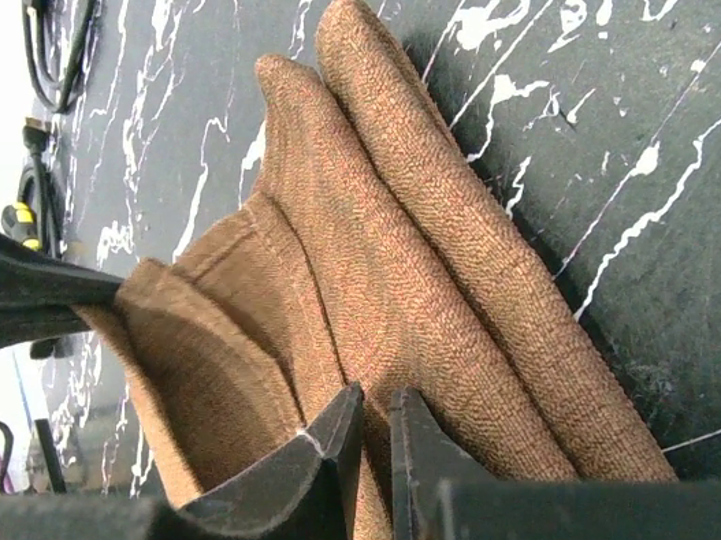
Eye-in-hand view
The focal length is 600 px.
Q1. So if I just push forward from here, do I pass within 0.032 m of the brown woven cloth napkin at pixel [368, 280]? (Y/N)
A1. Y

Q2. Robot self-check: advance 0.009 m in gripper direction; still short of the brown woven cloth napkin? (Y/N)
A2. Y

